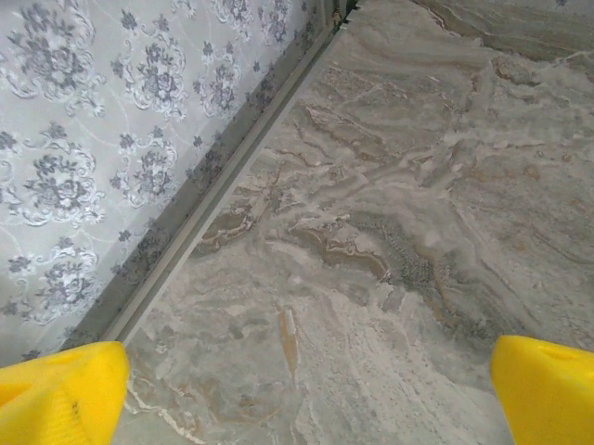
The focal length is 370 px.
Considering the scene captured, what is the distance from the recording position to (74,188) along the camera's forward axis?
10.52 inches

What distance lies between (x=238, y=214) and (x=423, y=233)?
162 millimetres

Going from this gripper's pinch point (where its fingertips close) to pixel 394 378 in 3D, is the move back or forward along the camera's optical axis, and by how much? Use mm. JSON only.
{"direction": "forward", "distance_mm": 160}

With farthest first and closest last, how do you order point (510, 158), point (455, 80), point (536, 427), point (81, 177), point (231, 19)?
point (455, 80) > point (231, 19) > point (510, 158) > point (81, 177) > point (536, 427)

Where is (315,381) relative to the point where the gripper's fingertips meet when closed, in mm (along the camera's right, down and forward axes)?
(8, 78, 166)

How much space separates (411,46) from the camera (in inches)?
15.94

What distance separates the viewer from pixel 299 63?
1.599 ft

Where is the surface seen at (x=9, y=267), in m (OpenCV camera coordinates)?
(-0.199, 0.030, 0.245)

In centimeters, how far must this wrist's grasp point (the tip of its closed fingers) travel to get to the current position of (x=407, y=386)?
18.9

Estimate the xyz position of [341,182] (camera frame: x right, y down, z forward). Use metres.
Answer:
(0.036, -0.037, 0.335)

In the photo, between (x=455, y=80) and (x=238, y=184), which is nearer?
(x=238, y=184)

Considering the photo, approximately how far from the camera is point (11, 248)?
24.2 cm

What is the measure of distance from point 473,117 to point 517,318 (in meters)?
0.19

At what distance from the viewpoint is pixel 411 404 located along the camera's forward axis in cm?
24.4

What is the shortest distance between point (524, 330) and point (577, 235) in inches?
3.62

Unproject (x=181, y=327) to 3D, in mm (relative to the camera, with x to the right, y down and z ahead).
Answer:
(-97, 84, 292)

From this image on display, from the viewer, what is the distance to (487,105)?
35.2 cm

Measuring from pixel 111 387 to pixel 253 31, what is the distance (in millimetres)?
386

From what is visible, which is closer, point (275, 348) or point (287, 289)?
point (275, 348)

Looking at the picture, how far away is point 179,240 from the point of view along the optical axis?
34.0 cm

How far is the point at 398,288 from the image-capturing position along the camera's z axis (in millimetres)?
282

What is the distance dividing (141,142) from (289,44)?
0.813 ft

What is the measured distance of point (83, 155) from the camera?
0.866 ft

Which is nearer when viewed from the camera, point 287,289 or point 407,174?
point 287,289

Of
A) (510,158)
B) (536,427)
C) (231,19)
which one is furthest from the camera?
(231,19)

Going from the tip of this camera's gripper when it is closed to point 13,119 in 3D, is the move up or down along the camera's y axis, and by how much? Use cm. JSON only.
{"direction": "up", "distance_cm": 9.7}
